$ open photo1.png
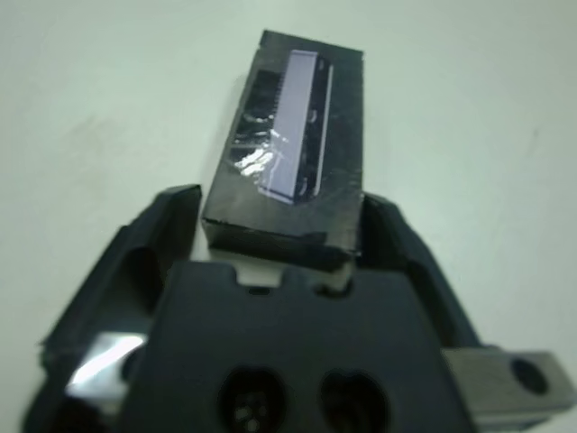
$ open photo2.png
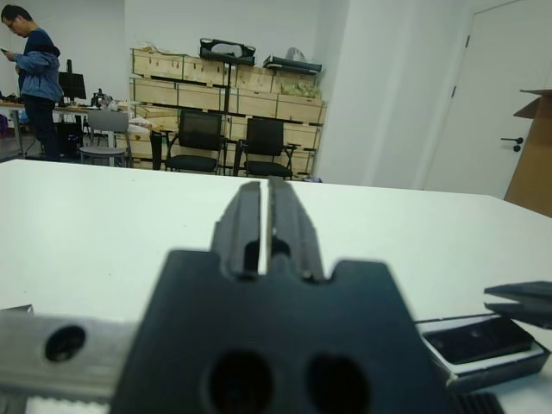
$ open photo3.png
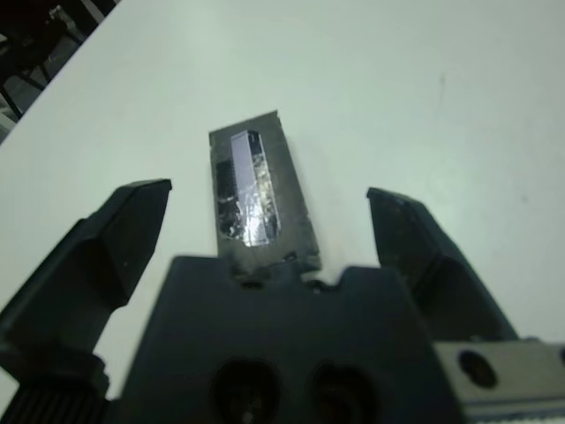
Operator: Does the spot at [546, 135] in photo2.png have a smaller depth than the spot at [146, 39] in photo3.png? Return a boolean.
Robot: False
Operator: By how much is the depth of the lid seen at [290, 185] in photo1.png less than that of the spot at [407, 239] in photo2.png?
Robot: 31.6 cm.
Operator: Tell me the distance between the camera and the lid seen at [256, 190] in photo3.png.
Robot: About 15.6 cm.
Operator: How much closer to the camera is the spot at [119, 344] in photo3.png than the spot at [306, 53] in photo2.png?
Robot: 272.5 cm.
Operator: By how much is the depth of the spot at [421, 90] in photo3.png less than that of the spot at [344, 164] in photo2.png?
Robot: 242.7 cm.
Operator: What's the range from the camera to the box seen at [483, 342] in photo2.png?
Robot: About 19.3 cm.
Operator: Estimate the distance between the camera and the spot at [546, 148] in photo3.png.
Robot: About 15.6 cm.
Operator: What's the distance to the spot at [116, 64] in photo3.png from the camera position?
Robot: About 34.8 cm.
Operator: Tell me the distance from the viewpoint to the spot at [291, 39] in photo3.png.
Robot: About 26.9 cm.
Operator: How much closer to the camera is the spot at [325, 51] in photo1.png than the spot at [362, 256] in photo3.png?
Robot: 2.9 cm.
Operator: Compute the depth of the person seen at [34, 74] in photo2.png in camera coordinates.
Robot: About 205.5 cm.
